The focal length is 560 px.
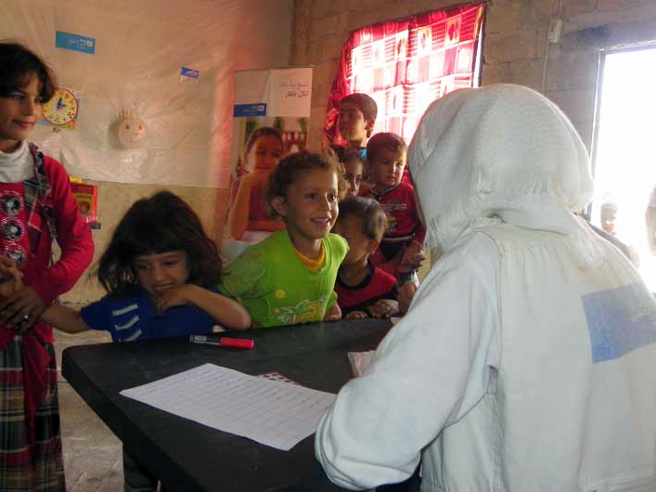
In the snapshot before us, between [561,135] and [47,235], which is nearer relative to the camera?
[561,135]

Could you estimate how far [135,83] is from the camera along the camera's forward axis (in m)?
4.94

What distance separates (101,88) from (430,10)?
282 centimetres

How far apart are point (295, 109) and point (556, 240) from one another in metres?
4.21

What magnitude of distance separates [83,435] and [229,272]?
1397 mm

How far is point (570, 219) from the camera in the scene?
2.67 feet

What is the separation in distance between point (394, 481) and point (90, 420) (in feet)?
7.77

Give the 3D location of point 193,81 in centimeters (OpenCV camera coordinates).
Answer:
(-129, -158, 531)

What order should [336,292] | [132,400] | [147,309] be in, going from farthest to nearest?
[336,292]
[147,309]
[132,400]

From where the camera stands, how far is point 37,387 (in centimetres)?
159

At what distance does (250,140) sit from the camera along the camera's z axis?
492cm

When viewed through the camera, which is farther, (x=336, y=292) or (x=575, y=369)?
(x=336, y=292)

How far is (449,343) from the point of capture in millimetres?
683

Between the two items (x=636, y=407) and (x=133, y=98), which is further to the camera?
(x=133, y=98)

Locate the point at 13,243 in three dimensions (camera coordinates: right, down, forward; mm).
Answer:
(-878, -7, 1550)

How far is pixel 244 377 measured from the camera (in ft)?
3.42

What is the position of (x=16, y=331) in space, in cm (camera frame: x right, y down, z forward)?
(-86, 24, 153)

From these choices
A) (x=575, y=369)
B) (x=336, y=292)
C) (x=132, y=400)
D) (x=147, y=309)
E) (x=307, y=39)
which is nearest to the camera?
(x=575, y=369)

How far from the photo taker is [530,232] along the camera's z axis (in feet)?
2.57

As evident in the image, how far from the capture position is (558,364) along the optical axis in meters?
0.71

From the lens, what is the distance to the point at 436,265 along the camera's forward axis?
2.46ft

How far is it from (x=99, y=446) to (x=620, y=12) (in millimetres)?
3614

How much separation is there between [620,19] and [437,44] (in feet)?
4.35
